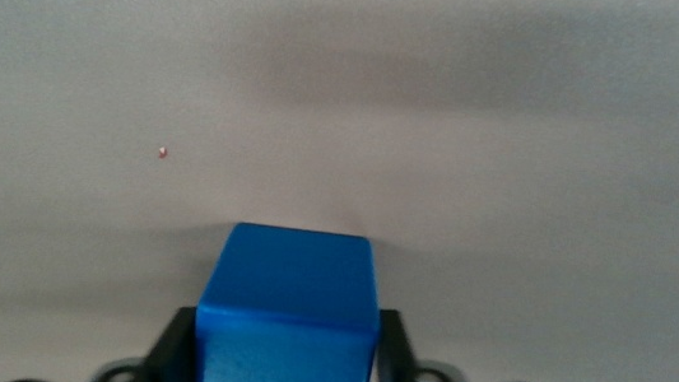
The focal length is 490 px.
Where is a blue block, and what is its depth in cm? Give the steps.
Location: (285, 357)
Edge pixels: (195, 330), (373, 351)
Apparent span = √((373 − 195)² + (351 − 330)²) = 179 px
Actual span ≈ 4.8 cm
Distance from the camera = focal length × actual span / apparent span = 490 × 4.8 / 179 = 13.1 cm
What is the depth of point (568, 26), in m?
0.152
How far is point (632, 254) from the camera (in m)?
0.177
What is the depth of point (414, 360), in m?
0.123
